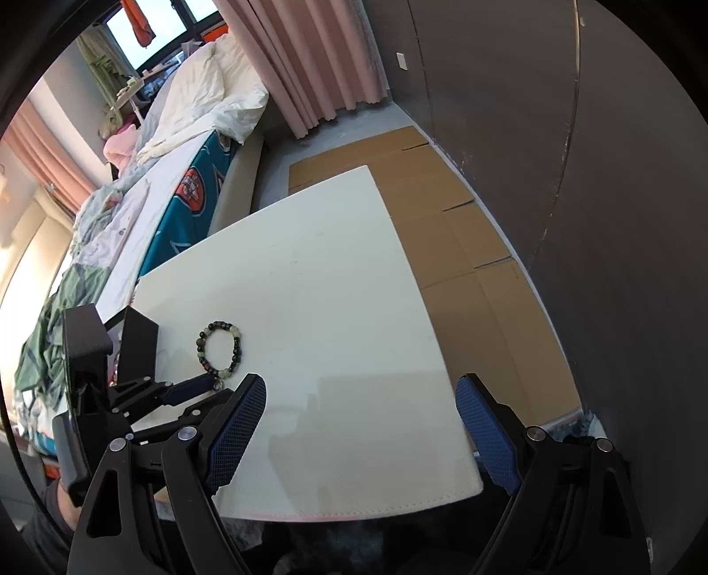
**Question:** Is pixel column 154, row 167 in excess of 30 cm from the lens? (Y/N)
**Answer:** Y

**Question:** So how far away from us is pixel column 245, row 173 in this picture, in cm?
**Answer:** 100.1

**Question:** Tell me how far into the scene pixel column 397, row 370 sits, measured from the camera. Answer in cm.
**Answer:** 19.1

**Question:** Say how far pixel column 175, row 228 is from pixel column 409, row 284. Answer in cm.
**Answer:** 59.1

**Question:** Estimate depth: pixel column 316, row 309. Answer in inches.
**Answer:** 9.4

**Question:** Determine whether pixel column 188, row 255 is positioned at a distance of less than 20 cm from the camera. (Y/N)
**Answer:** N

